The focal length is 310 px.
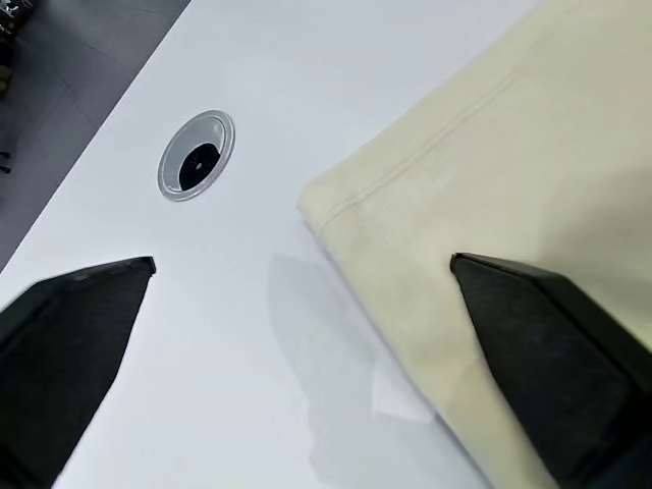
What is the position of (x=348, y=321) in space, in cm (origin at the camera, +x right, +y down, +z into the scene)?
(0.9, 2.5, 12.0)

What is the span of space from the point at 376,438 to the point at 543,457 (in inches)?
2.07

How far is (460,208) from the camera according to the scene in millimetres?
109

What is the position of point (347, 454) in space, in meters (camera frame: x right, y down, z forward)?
(0.008, 0.068, 0.107)

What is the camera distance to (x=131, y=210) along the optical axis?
0.776 ft

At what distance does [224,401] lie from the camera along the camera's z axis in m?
0.141

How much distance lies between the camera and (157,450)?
150 millimetres

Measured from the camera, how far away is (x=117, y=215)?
0.242 metres

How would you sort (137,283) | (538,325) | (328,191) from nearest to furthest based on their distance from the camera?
(538,325) < (137,283) < (328,191)

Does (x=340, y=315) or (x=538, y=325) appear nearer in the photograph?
(x=538, y=325)

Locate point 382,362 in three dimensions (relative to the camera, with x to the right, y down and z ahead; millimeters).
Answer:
(20, 37, 109)

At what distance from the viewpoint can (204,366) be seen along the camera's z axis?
0.154 metres

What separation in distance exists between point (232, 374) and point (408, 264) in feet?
0.313

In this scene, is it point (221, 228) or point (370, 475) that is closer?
point (370, 475)

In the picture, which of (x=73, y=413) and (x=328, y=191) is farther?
(x=328, y=191)

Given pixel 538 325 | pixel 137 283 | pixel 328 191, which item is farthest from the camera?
pixel 328 191

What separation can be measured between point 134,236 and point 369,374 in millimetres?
197

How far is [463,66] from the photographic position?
0.130 metres

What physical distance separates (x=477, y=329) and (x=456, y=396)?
0.022 m

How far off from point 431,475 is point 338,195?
104mm

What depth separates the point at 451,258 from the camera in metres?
0.104

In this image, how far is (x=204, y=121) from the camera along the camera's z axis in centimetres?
23.0

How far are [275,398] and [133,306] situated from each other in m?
0.068
